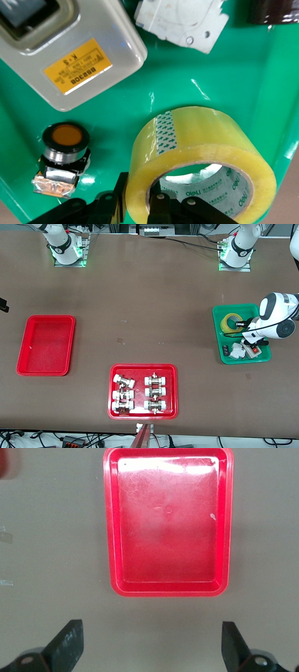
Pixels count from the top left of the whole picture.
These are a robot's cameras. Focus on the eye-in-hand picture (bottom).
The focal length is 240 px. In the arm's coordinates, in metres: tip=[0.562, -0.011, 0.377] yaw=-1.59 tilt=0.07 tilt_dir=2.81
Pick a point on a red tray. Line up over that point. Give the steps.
Red tray: pixel (169, 521)
Going straight down, the gripper lands at: (168, 537)
Offset right in the picture ~ 0.004 m
Offset up in the picture ~ 0.037 m
Picture right, in the arm's axes = (cos(yaw), sin(yaw)) = (cos(-1.59), sin(-1.59)) = (-0.019, -1.000)
Picture up, in the arm's axes = (-sin(yaw), cos(yaw)) = (1.000, -0.019)
Move = offset right * picture right + offset up * picture up = 0.004 * (-0.019, -1.000) + 0.037 * (1.000, -0.019) = (0.037, -0.005) m
Target = tip + move = (0.562, -0.011) + (0.037, -0.005) = (0.599, -0.016) m
Length of the move = sqrt(0.037**2 + (-0.005)**2) = 0.037 m
Lined up before the move (within 0.02 m)? 0.037 >= 0.02, so no
